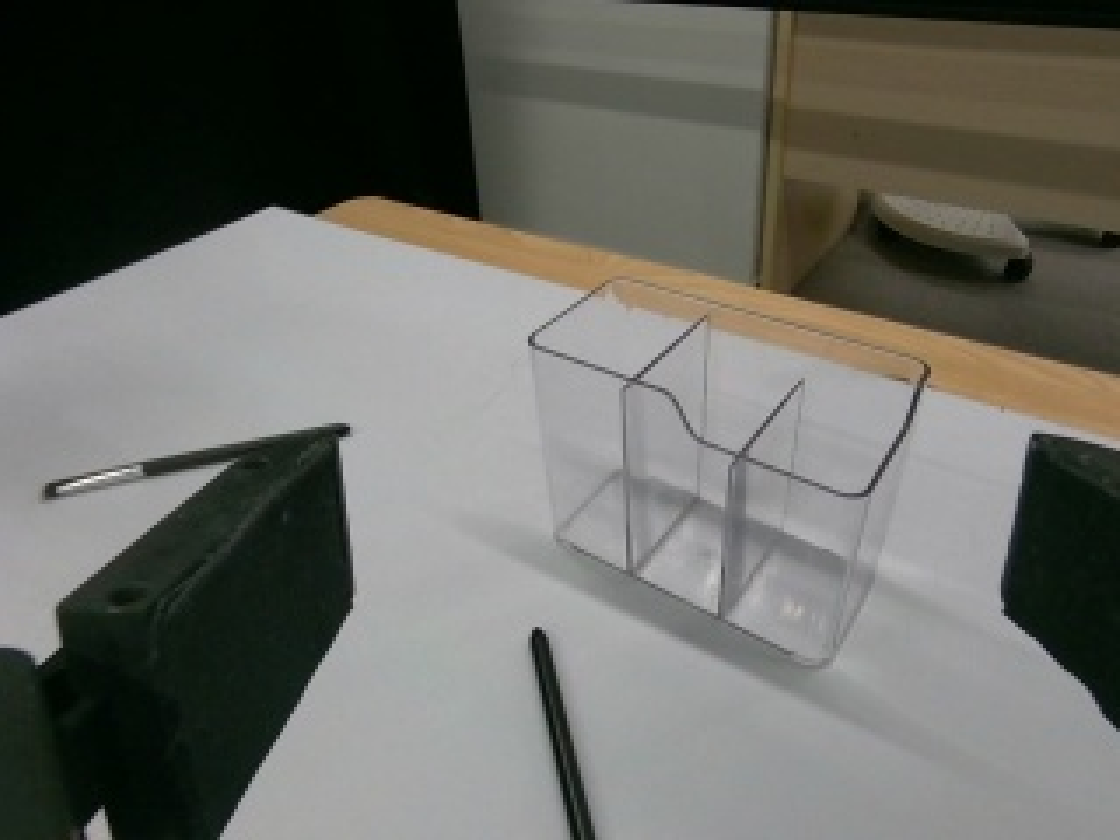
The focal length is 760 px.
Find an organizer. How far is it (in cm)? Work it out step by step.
Position in the image: (726, 414)
Edge pixels: (665, 591), (742, 314)
Span in the image = sqrt((742 - 665)^2 + (591 - 314)^2) = 288 px
Actual span: about 11.1 cm
Distance = focal length * actual span / span in the image = 760 * 11.1 / 288 = 29.3 cm
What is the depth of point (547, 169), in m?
1.738
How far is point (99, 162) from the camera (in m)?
1.084
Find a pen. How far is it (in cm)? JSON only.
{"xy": [110, 477], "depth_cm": 37.5}
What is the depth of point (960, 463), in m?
0.360
